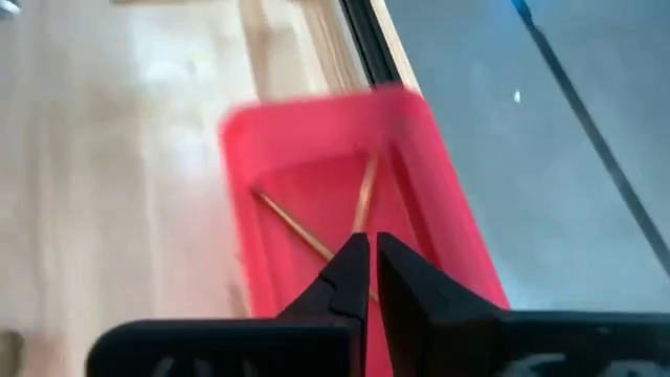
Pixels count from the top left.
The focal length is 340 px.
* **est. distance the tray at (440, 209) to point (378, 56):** 0.152 meters
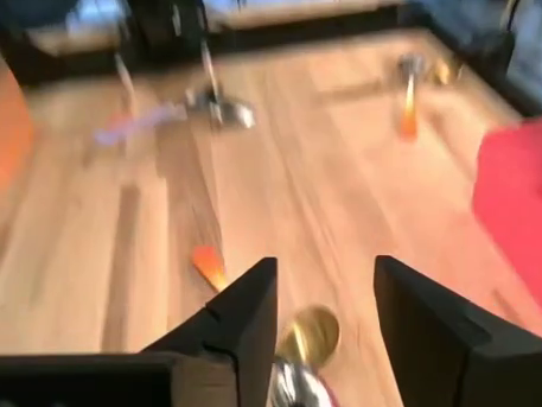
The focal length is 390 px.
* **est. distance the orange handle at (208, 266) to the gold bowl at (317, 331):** 0.100 meters
